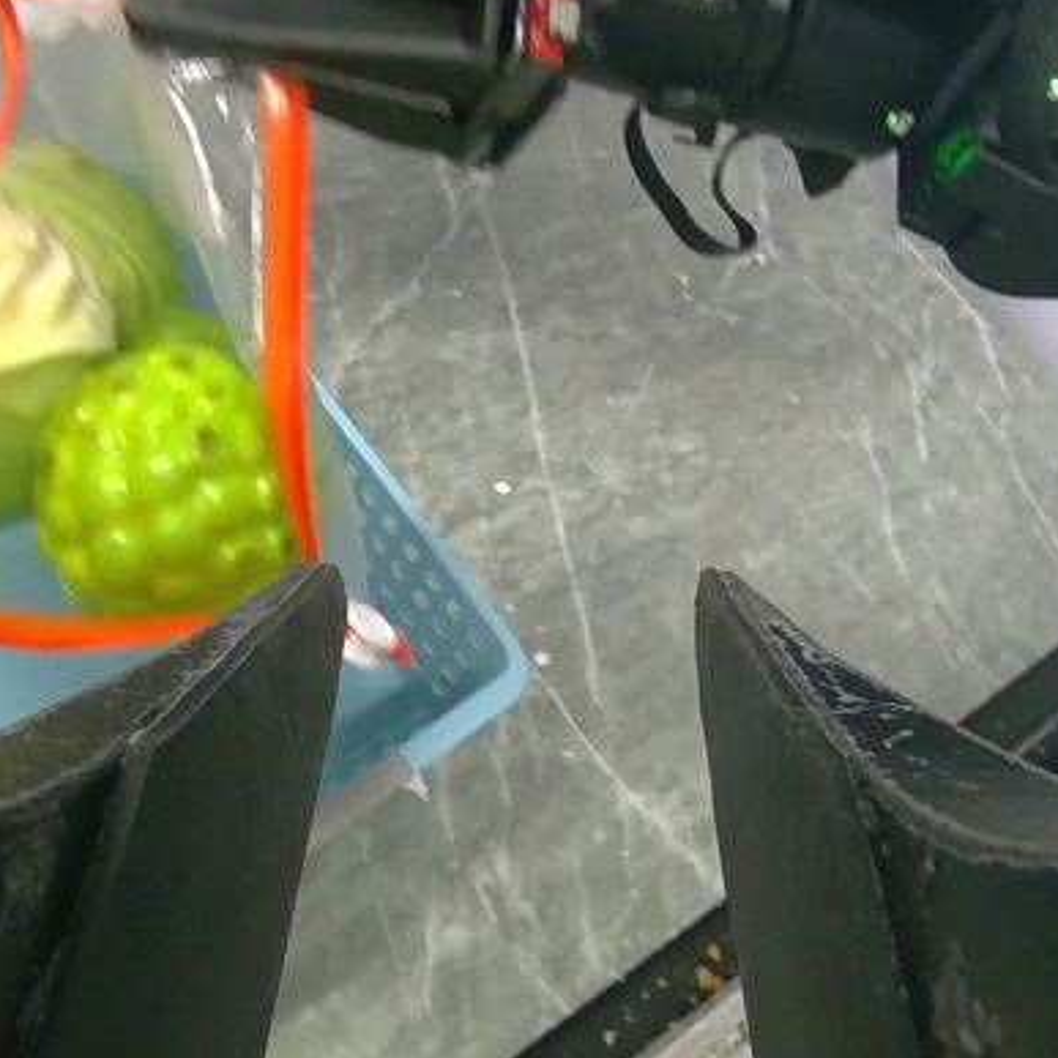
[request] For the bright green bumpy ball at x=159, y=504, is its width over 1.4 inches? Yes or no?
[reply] Yes.
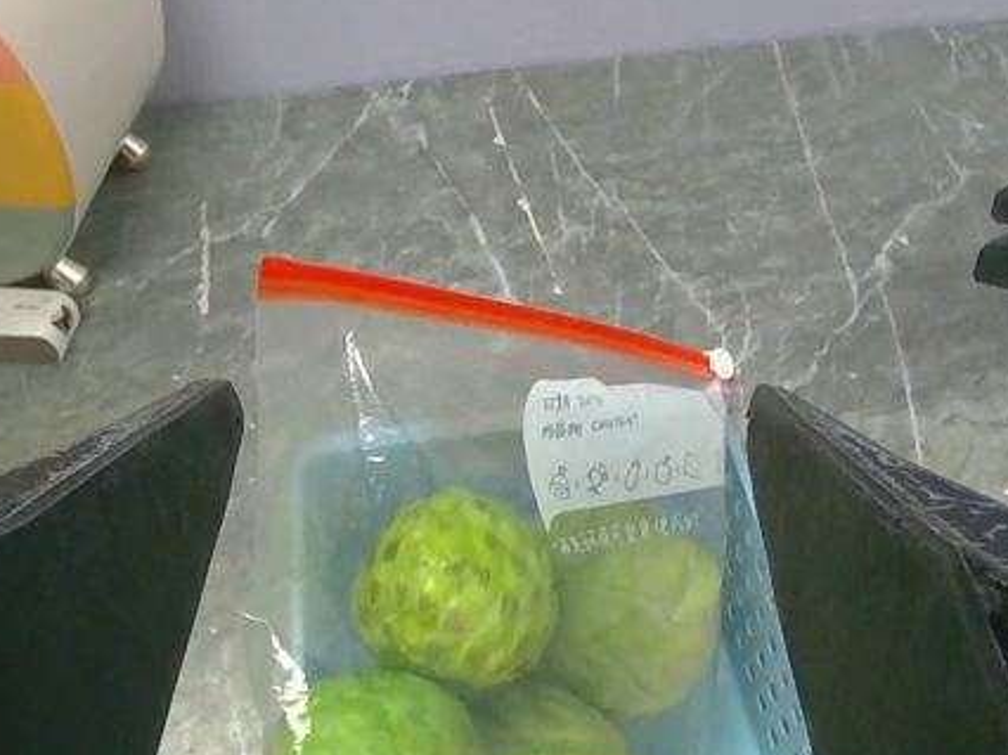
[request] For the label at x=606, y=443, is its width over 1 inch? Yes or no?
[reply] Yes.
